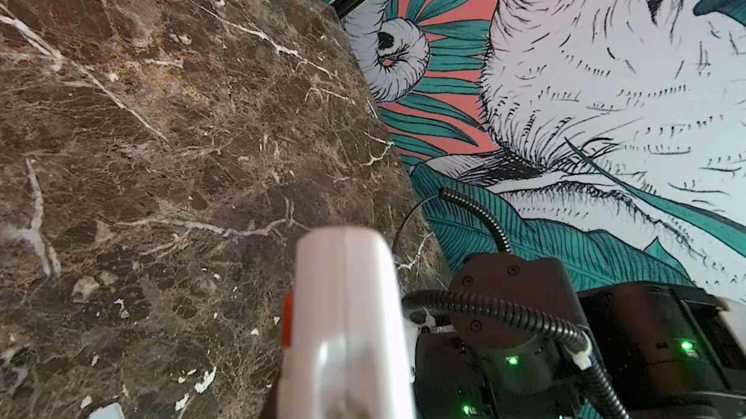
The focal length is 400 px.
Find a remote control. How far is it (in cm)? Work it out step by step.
Position in the image: (345, 341)
Endpoints: (281, 379), (410, 379)
Size in pixels = 410 - 281 = 129 px
Actual size ≈ 1.7 cm
Depth = focal length · actual size / size in pixels = 400 · 1.7 / 129 = 5.3 cm
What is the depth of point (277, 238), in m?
0.407
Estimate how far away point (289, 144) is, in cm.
49.4
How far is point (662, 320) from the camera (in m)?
0.240
